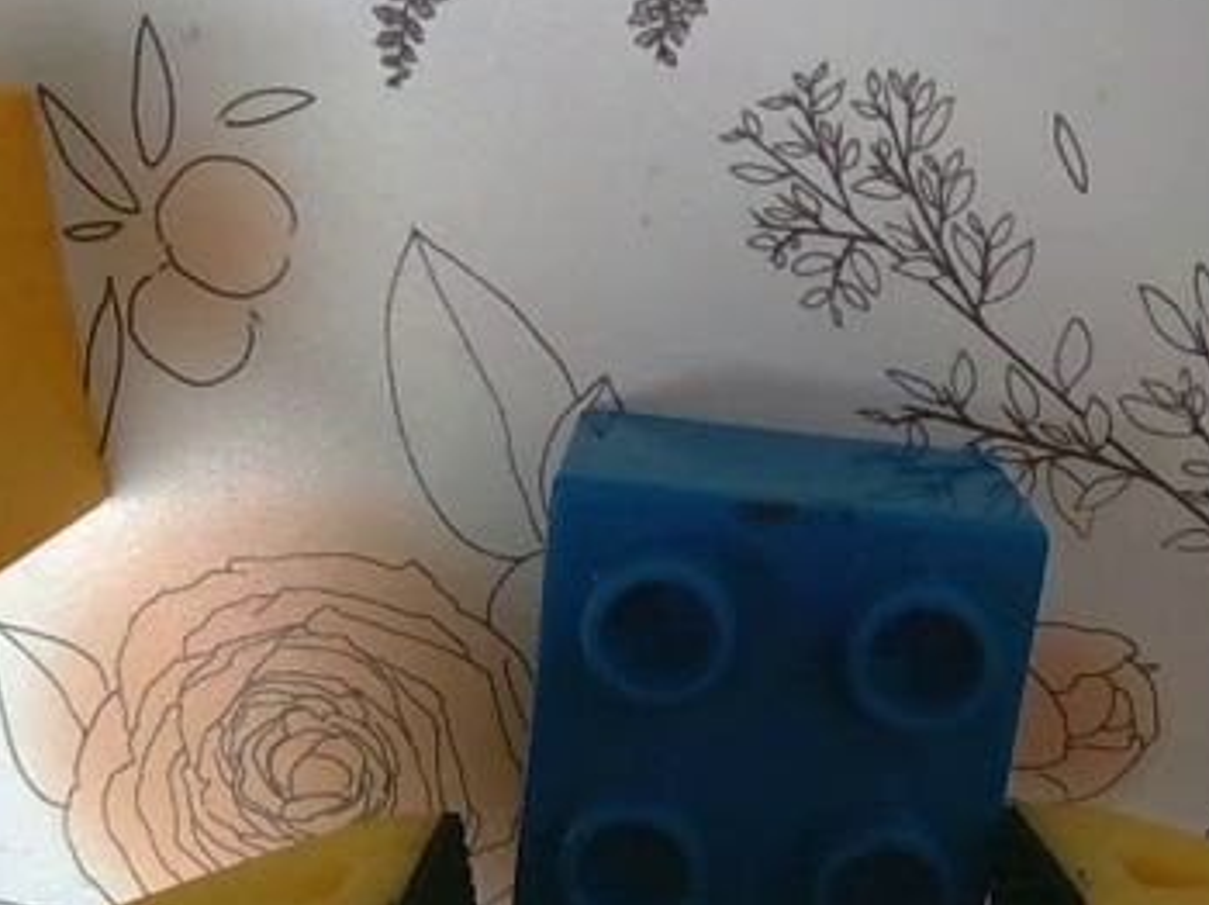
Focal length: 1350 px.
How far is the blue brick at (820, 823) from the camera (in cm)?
9.0
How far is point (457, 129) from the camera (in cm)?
9.8
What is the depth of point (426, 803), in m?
0.11
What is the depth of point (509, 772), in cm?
10.8
